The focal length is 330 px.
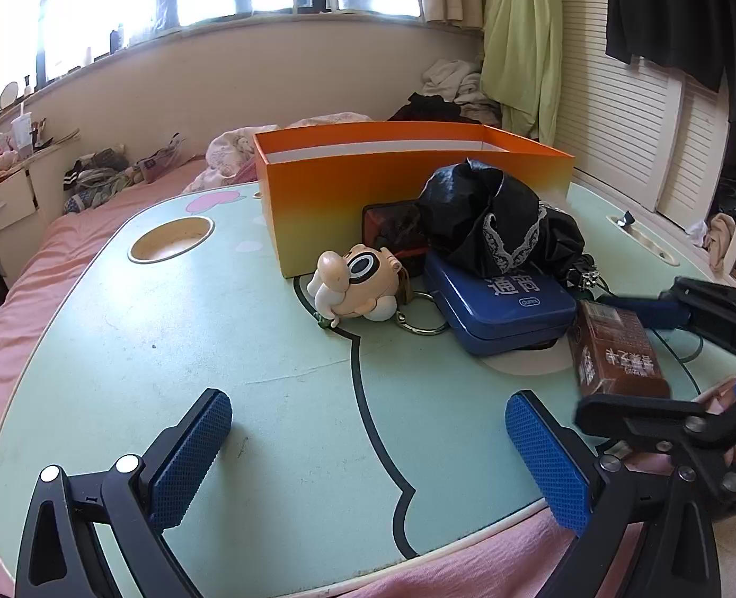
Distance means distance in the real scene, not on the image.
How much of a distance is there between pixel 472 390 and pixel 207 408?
3.88 inches

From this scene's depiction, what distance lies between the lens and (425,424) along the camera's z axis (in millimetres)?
111

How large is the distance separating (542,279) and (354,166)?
0.368ft

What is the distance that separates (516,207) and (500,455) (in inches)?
3.92

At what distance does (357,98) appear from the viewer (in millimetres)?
1184

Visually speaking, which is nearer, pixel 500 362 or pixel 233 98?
pixel 500 362

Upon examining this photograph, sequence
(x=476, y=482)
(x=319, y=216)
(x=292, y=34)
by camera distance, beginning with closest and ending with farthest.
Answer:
(x=476, y=482)
(x=319, y=216)
(x=292, y=34)

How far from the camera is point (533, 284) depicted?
143 mm

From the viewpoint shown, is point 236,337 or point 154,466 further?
point 236,337

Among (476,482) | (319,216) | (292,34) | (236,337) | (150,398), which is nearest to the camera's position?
(476,482)

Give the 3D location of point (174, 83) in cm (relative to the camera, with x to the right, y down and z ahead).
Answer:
(-76.4, -85.3, 90.7)

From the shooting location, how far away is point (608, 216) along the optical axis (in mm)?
296

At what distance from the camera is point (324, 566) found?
6.9cm

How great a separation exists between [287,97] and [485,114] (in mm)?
808

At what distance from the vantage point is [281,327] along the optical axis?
0.151 m

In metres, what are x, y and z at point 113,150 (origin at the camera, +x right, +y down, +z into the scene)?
(-1.017, -0.594, 0.902)

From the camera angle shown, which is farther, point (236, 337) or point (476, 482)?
point (236, 337)

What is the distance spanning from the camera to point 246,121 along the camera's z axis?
111.4 centimetres

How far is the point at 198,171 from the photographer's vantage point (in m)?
0.993

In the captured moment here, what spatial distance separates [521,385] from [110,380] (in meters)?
0.188

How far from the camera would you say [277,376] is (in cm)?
12.8

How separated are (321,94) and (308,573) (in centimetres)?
141.7

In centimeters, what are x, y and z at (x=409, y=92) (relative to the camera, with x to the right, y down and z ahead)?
(18.1, -90.2, 121.3)
